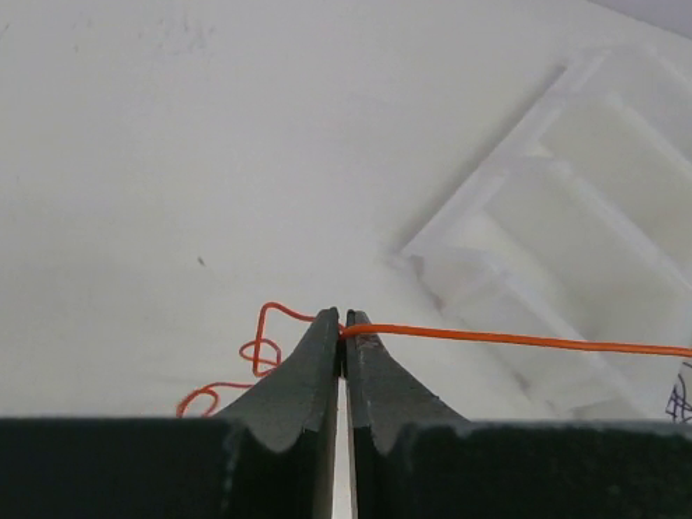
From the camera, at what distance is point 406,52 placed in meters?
0.480

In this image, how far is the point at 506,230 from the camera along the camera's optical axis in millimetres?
440

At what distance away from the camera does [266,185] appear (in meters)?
0.380

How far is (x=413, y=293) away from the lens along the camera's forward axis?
0.389 metres

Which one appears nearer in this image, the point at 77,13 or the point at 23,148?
the point at 23,148

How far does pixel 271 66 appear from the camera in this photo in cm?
42.2

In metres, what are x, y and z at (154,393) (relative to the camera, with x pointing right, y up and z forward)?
(-0.107, -0.075, 0.305)

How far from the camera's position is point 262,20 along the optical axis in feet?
1.432

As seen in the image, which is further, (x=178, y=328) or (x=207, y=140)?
(x=207, y=140)

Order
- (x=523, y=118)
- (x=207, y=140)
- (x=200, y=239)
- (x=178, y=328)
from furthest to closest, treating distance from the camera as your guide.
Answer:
(x=523, y=118) > (x=207, y=140) > (x=200, y=239) > (x=178, y=328)

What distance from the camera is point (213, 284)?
0.340 meters

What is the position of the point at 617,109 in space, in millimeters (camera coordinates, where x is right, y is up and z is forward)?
(236, 130, 473)

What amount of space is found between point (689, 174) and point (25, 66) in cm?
51.7

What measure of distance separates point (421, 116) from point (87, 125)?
0.255 metres

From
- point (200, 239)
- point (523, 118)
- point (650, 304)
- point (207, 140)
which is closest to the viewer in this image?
point (200, 239)

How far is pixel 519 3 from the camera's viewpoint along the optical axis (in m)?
0.568

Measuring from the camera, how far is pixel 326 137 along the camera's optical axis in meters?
0.414

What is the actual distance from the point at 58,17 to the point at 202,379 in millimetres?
269

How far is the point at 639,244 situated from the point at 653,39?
381 millimetres

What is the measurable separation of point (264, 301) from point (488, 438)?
1.055 ft

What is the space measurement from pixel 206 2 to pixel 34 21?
0.123 meters

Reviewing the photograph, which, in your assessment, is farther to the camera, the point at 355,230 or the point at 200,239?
the point at 355,230

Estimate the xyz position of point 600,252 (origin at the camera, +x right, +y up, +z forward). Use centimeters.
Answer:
(19.8, 0.5, 42.5)
